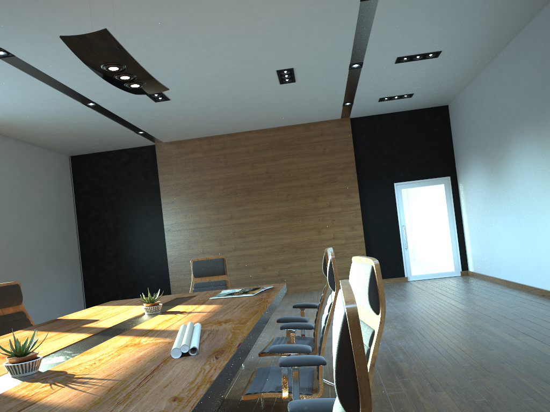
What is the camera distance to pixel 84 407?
1413mm

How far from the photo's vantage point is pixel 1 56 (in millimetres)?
5538

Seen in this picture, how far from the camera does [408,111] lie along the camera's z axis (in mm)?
10409

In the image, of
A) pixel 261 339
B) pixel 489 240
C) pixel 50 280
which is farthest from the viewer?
pixel 50 280

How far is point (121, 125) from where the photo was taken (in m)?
9.06

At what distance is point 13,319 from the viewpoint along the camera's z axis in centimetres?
399

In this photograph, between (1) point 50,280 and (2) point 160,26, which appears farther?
(1) point 50,280

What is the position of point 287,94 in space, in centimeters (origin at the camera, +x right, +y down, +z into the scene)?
(21, -232, 825)

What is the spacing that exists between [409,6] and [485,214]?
471cm

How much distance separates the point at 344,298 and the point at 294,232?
971cm

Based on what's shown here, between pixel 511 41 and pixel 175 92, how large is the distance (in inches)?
200

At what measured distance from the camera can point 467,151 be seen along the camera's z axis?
30.9 ft

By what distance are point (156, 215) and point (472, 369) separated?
8400mm

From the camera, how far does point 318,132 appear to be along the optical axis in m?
10.5

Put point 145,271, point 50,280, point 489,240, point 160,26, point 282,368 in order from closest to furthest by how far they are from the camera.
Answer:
point 282,368 → point 160,26 → point 489,240 → point 50,280 → point 145,271

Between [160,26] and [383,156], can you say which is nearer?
[160,26]

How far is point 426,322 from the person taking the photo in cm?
588

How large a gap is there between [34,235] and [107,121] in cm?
281

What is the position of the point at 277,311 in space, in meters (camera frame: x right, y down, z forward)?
(0.04, 1.43, 8.16)

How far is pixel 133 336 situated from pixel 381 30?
509 centimetres

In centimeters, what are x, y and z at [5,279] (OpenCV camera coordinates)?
(-479, 92, 844)

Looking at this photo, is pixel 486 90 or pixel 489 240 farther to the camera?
pixel 489 240

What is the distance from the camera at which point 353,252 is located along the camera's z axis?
10.4 meters
